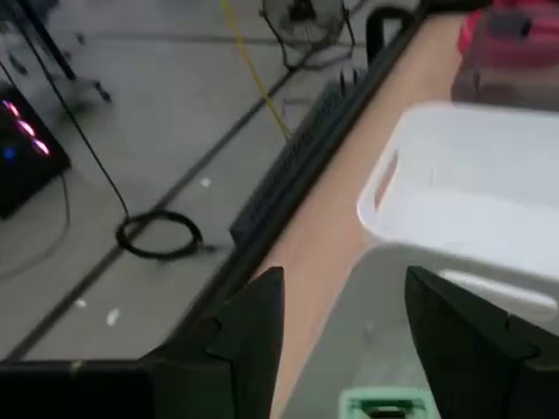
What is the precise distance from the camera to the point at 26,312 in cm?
152.0

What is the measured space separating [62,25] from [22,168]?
8.834 feet

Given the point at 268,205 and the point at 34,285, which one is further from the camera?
the point at 34,285

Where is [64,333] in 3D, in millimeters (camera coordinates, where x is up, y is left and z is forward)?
(-447, 770, 1403)

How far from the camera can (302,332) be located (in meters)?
0.262

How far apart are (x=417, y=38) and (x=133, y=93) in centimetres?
262.4

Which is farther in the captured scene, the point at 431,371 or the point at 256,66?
the point at 256,66

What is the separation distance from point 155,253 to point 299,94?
4.205ft

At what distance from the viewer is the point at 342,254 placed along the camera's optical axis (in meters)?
0.302

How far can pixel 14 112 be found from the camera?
2004 millimetres

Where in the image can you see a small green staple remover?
(376, 406)

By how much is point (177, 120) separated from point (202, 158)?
50.6 cm

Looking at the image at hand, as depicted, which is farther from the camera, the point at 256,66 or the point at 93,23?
the point at 93,23

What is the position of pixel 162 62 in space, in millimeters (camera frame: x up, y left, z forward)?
(1178, 929, 3094)

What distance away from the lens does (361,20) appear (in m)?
2.780

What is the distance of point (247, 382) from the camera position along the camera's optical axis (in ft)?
0.224

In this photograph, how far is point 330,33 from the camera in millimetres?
2464

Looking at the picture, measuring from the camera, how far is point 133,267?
5.118ft
